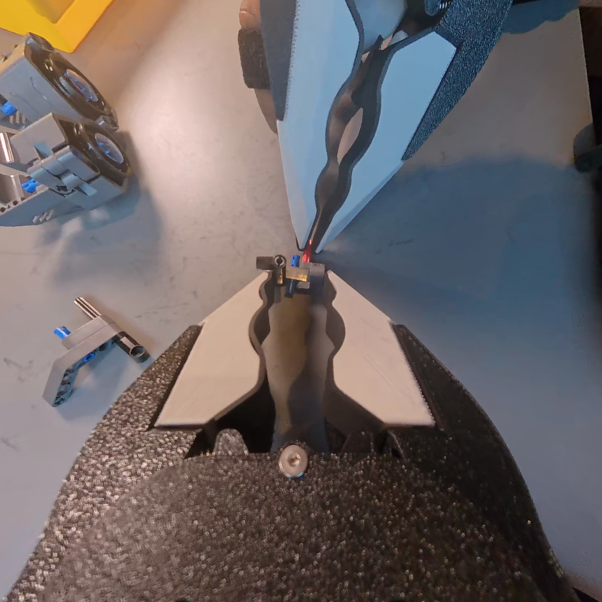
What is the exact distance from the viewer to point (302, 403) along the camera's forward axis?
0.461ft

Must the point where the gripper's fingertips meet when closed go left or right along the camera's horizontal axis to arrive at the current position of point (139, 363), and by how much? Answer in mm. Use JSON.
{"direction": "left", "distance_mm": 91}

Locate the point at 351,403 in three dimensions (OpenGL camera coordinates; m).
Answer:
(0.014, -0.028, -0.068)

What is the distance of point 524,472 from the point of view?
5.26 inches

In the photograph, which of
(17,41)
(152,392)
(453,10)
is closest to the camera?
(152,392)

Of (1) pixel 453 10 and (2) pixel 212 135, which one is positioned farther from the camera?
(2) pixel 212 135

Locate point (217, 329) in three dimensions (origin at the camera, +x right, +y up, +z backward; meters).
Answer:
(-0.031, -0.011, -0.093)

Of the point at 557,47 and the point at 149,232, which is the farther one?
the point at 557,47

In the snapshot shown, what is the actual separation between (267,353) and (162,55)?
9.15 inches

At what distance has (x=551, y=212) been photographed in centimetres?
16.5

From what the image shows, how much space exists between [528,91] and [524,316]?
0.168 m

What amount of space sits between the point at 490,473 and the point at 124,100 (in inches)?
10.82

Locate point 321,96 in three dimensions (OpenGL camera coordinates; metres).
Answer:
(0.008, 0.083, -0.102)

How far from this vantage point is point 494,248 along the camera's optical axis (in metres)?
0.160

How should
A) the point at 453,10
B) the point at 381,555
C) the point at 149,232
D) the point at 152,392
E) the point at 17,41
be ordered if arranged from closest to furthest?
the point at 381,555, the point at 152,392, the point at 453,10, the point at 149,232, the point at 17,41

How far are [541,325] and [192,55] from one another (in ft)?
0.988

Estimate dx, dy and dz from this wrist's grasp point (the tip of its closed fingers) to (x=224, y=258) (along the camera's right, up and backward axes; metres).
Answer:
(-0.048, 0.012, -0.005)

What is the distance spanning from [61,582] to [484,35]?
189 mm

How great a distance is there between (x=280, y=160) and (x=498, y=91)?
0.168 m

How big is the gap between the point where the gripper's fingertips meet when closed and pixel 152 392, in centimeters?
10.0

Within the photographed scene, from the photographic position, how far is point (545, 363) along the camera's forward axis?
145mm

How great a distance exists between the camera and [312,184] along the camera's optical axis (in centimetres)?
12.2

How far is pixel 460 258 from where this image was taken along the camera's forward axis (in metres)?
0.158

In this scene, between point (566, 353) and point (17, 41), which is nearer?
point (566, 353)

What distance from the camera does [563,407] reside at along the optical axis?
0.140m

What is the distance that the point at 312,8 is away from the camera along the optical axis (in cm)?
8.7

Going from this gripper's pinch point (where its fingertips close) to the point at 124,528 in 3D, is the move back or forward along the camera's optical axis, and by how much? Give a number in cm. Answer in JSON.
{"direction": "back", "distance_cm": 11.0}
